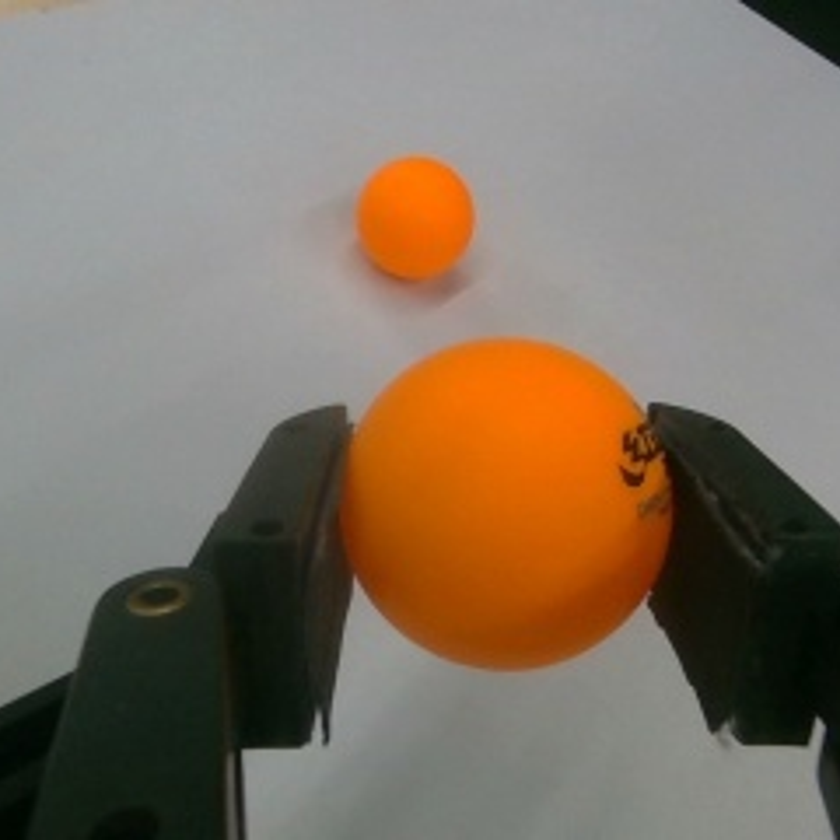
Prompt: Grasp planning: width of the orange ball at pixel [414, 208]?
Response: Side to side, the width of the orange ball at pixel [414, 208] is about 3.8cm.

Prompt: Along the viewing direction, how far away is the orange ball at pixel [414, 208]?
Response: The distance between the lens and the orange ball at pixel [414, 208] is 24.3cm.

